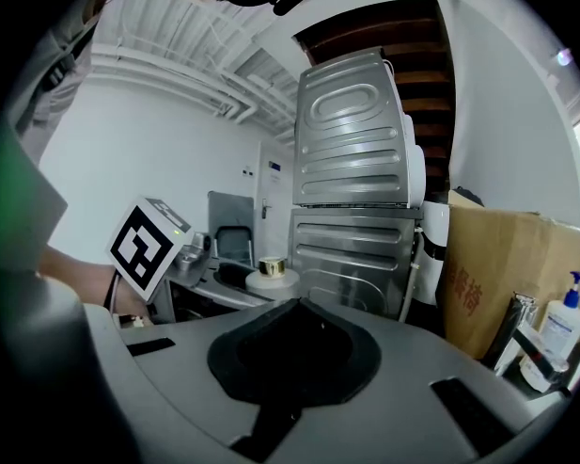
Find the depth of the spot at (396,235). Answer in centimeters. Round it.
about 39 centimeters
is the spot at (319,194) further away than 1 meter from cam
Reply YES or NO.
NO
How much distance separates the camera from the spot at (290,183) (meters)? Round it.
about 2.77 meters
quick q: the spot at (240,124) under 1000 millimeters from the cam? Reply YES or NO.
NO
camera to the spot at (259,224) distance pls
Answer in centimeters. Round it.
about 228 centimeters
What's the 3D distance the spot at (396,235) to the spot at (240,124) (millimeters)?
about 2383 millimeters
